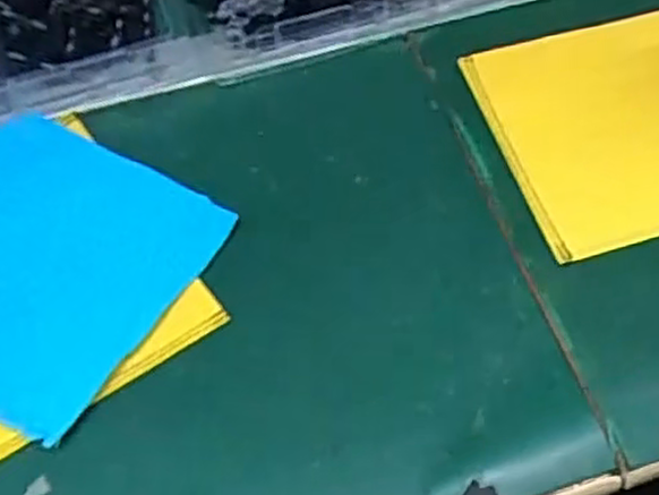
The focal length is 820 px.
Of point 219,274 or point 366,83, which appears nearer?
point 219,274

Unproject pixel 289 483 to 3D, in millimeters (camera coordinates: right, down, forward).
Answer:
(-16, 101, 351)

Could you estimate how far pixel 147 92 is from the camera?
0.506 m

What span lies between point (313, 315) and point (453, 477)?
10.5 centimetres

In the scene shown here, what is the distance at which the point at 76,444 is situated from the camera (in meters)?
0.374

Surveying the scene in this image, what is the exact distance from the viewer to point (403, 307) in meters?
0.391

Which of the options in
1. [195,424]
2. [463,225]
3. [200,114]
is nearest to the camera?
[195,424]

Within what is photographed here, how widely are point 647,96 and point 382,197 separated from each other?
0.169 meters

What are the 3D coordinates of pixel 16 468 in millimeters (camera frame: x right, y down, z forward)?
(-133, 96, 371)

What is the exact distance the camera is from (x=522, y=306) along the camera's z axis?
0.379 metres

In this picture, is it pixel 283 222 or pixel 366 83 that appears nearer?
pixel 283 222

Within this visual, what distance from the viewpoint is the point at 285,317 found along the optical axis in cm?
40.0

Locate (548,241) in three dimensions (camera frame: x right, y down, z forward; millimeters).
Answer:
(110, -3, 403)

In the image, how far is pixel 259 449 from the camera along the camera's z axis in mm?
362

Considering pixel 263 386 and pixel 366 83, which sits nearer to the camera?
pixel 263 386

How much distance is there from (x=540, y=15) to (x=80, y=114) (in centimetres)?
28.3

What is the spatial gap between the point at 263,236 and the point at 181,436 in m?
0.111

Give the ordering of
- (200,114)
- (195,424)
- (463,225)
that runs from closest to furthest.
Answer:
(195,424), (463,225), (200,114)

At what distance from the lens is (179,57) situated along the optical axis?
0.505 m

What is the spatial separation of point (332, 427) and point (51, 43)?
0.290 metres

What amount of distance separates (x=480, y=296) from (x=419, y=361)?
0.044m

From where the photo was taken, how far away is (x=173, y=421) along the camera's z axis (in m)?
0.375

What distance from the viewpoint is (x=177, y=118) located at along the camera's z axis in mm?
492
